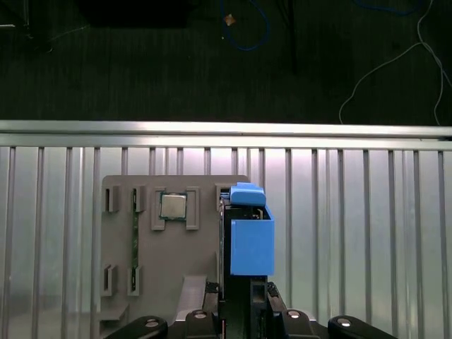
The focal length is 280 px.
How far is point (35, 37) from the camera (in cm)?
114.0
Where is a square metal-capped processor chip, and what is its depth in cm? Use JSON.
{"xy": [173, 203], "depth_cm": 37.9}
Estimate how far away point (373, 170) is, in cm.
41.9
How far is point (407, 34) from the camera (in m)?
1.311
